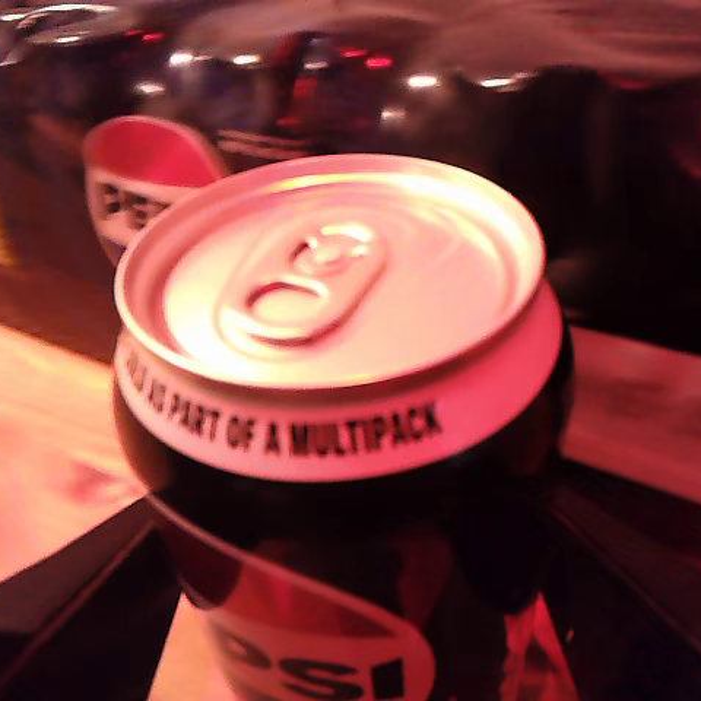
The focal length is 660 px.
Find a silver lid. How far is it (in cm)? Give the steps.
Position in the image: (326, 270)
Edges: (115, 288), (543, 255)
Size in the image = √((543 − 115)² + (288 − 255)²) = 429 px
True size ≈ 5.4 cm
Distance = focal length × true size / size in the image = 660 × 5.4 / 429 = 8.3 cm
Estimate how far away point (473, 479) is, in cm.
7.5
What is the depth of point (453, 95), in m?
0.130
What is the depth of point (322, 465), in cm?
7.0
